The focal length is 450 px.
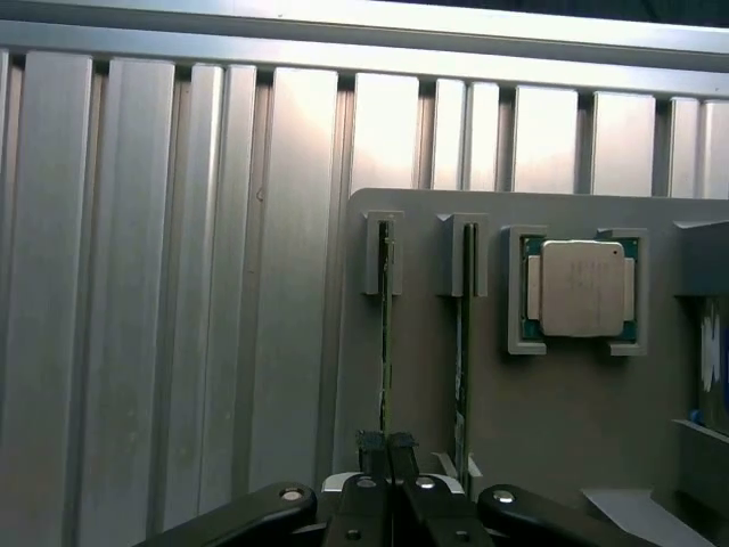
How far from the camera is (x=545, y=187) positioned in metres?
0.220

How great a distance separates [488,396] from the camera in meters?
0.209

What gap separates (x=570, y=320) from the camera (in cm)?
19.8

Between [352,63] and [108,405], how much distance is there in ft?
0.663

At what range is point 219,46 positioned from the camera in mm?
216

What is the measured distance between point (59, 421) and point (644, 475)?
0.919 feet

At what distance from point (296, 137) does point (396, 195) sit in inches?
2.23

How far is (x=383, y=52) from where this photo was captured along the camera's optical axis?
220 mm

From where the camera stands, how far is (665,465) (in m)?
0.213

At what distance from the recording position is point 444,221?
8.16 inches

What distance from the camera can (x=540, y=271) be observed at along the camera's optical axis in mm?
200

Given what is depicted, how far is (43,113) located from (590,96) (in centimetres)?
27.0

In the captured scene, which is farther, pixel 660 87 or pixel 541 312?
pixel 660 87

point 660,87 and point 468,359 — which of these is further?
point 660,87

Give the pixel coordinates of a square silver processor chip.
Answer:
[582, 287]

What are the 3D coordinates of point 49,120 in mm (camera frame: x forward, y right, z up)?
(214, -151, 76)

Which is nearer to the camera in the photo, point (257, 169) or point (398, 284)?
point (398, 284)

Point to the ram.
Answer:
[385,331]

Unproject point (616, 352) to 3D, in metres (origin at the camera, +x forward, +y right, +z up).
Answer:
(0.201, 0.114, -0.033)
